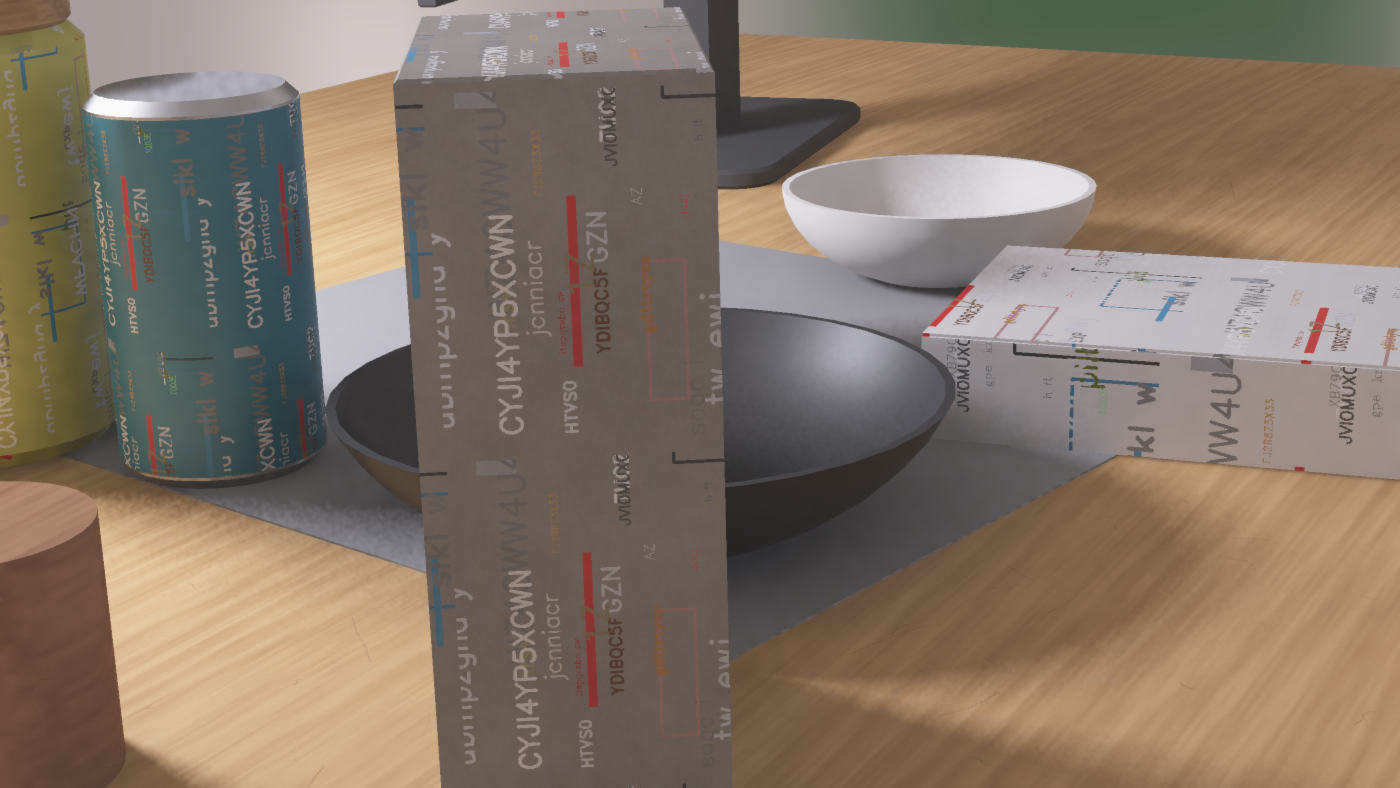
In camera coordinates, the bowl at (935,194) has a depth of 38.0 inches.
Pixel (724,358) and the can at (207,276) are 6.6 inches apart.
From the lens, pixel (315,415) is about 27.3 inches away.
From the viewpoint of this photo, pixel (259,199) is 25.8 inches away.
Of the can at (207,276) and the box at (568,395), nearest the camera position is the box.
